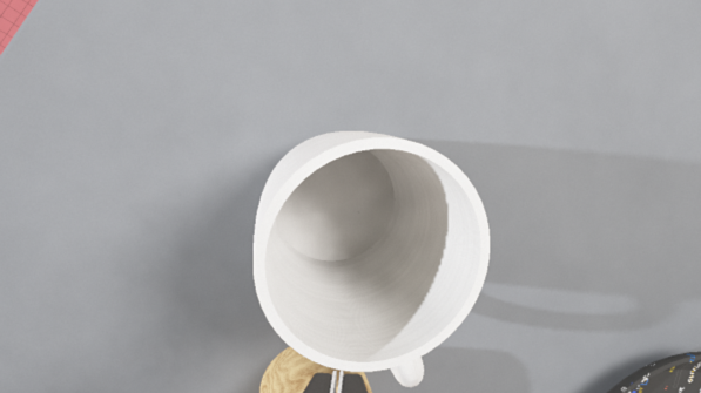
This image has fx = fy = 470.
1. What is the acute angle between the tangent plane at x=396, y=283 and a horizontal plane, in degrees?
86
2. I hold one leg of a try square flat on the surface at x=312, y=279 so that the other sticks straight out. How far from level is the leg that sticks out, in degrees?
6
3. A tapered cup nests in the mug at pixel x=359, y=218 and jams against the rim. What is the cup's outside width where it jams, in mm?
67
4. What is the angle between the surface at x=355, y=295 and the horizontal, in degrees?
86
